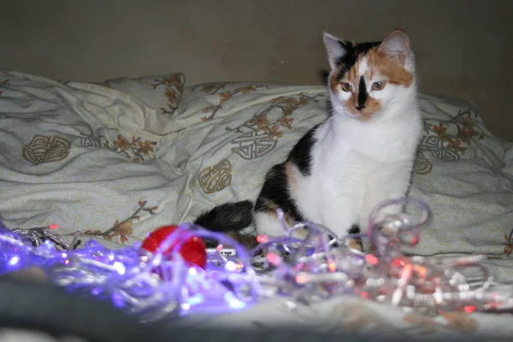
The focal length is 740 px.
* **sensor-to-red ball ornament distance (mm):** 702
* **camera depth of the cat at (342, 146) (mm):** 951
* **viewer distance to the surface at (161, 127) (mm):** 1289
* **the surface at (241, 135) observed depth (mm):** 1193
